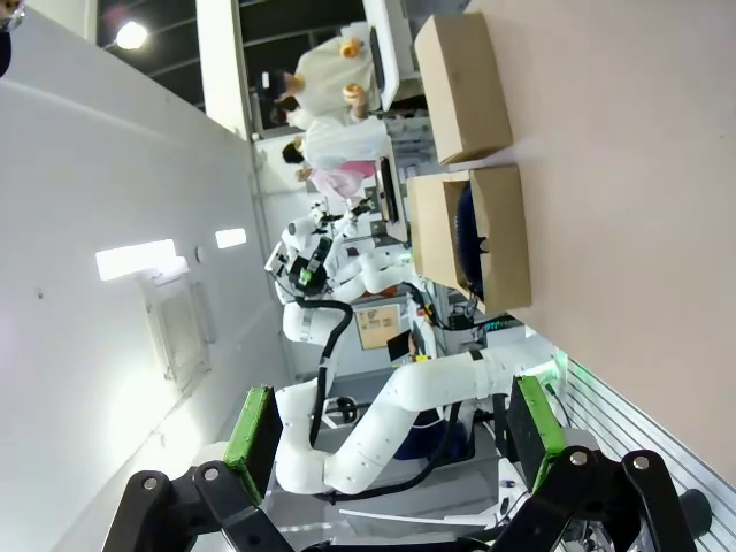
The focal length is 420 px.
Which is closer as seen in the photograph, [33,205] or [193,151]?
[33,205]

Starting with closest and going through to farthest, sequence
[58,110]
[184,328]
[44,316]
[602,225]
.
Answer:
1. [602,225]
2. [44,316]
3. [58,110]
4. [184,328]

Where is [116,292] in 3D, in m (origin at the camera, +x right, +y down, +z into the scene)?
(-1.430, 0.046, 2.098)

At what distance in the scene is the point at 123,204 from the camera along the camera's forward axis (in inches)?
91.41

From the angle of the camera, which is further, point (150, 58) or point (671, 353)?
point (150, 58)

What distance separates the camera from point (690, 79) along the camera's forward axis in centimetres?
23.1

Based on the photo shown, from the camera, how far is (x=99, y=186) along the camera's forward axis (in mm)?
2064

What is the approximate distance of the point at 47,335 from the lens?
147.4cm

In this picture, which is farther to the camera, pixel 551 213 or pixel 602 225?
pixel 551 213

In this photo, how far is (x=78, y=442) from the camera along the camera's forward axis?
1497mm

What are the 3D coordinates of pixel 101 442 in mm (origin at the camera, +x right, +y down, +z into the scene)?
(-1300, 770, 1661)

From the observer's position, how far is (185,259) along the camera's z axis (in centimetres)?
316.0

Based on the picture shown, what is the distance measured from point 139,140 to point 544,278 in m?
2.955

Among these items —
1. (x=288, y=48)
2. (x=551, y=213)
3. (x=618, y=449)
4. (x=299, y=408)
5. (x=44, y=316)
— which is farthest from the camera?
(x=288, y=48)

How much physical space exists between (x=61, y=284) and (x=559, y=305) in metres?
2.039

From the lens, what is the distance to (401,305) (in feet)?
11.702

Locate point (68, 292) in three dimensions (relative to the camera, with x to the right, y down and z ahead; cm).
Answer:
(-145.3, 3.9, 167.6)

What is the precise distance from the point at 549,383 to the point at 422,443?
7.303 feet

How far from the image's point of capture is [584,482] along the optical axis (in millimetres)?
82

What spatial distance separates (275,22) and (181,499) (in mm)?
6788

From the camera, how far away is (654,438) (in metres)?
0.530

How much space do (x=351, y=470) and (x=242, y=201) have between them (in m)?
4.683

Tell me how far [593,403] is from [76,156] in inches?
98.81
